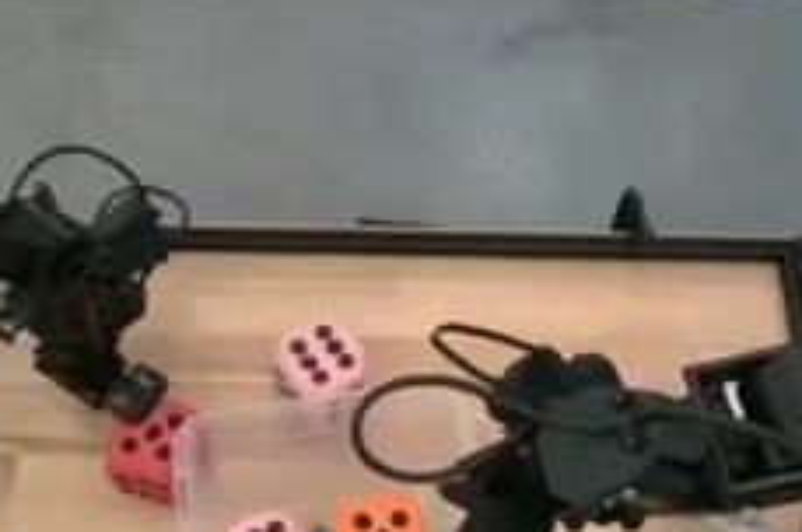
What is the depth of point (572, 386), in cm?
66.8
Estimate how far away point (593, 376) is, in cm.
73.0
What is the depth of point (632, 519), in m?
0.661
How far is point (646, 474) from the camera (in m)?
0.560
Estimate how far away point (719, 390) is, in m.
0.591
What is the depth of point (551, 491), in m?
0.678
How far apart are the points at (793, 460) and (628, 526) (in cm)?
12.0
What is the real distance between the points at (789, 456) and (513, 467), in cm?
21.5
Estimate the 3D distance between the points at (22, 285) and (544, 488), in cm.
45.6
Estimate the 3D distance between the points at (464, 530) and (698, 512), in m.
0.133
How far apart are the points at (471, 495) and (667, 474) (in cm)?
17.8
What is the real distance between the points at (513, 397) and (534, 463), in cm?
5.2
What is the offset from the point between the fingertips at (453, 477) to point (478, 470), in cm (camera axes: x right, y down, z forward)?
1.7, -0.5, -0.2
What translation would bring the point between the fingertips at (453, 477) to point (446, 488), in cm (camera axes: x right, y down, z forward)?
-0.6, 0.6, -1.9
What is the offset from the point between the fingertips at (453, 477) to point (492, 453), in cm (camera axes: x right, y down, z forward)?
2.4, -1.7, -1.8
